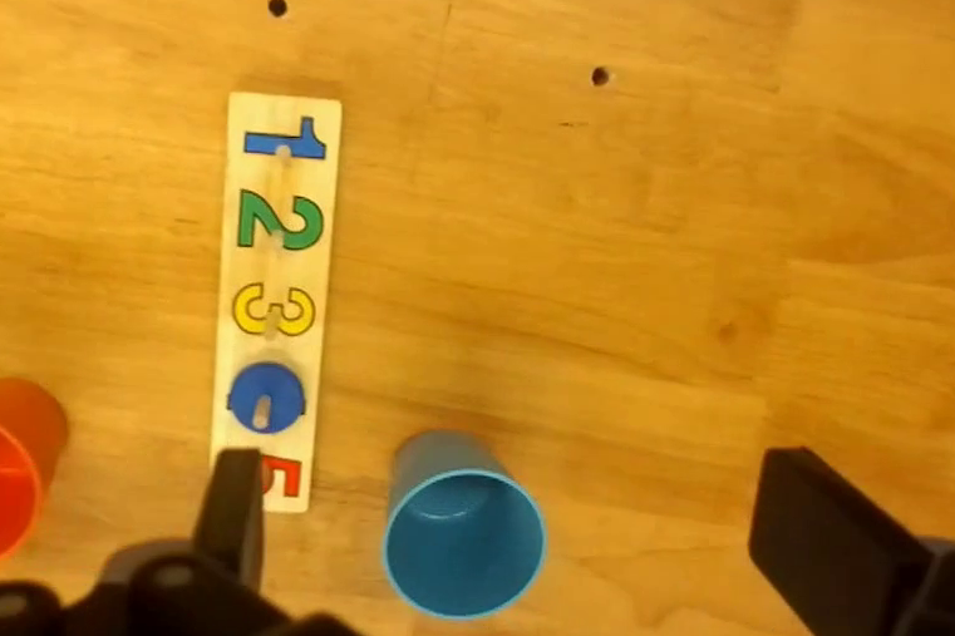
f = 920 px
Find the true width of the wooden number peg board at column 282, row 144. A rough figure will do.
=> 54 millimetres
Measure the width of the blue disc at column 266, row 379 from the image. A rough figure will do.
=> 39 millimetres
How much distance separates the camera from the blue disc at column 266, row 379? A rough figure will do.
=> 479 millimetres
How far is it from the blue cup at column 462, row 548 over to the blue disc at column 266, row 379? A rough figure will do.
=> 140 millimetres
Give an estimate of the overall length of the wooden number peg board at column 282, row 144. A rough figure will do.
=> 197 millimetres
